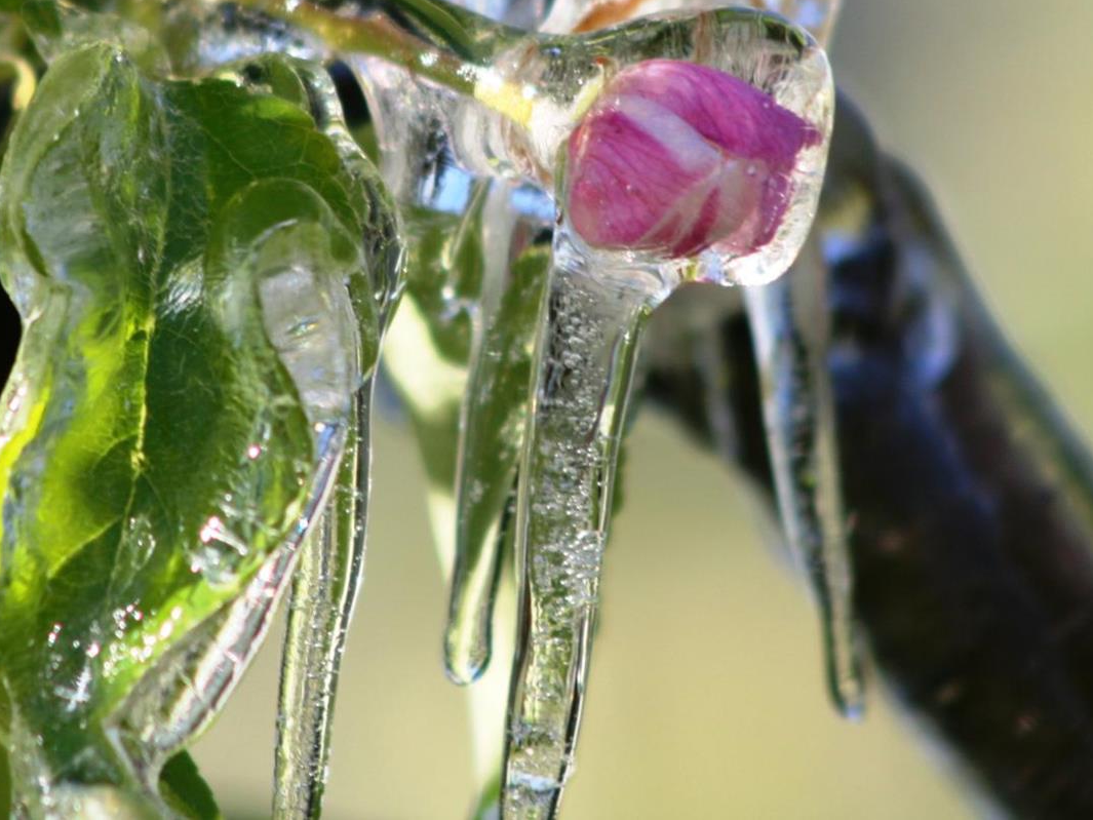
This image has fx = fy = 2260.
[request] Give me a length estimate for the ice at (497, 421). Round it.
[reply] 3 cm
